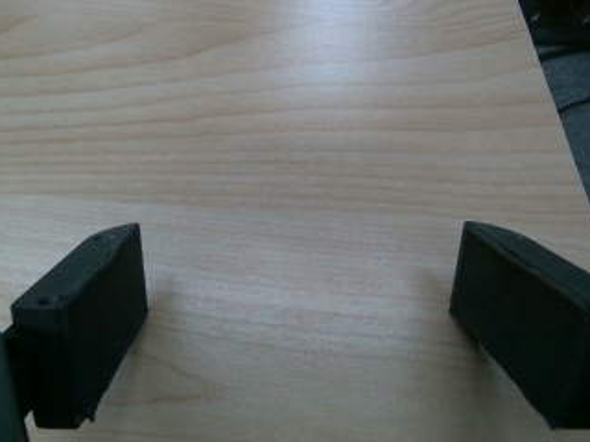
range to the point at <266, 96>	139 mm
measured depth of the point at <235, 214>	116 mm
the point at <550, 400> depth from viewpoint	67 mm
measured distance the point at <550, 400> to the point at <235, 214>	83 mm
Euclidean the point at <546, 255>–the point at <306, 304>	54 mm
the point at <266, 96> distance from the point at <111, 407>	105 mm
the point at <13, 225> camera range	111 mm
